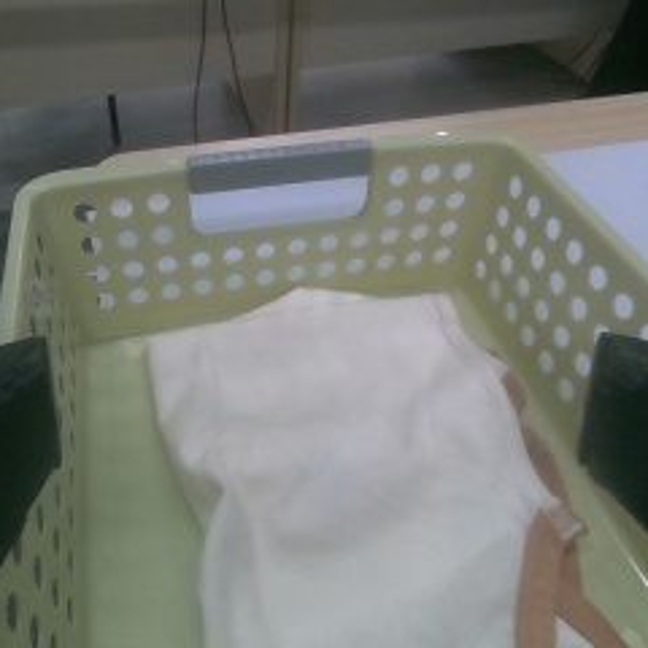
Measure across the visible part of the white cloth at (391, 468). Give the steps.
Real span ~ 13.1 cm
Opposite edges: (176, 468), (530, 468)
Span in the image = 530 - 176 = 354 px
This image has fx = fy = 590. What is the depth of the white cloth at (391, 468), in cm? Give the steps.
Depth = focal length * real span / span in the image = 590 * 13.1 / 354 = 21.8 cm
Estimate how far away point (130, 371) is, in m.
0.26
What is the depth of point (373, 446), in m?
0.22
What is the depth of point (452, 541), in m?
0.20
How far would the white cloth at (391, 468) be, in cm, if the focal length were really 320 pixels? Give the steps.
Depth = focal length * real span / span in the image = 320 * 13.1 / 354 = 11.8 cm
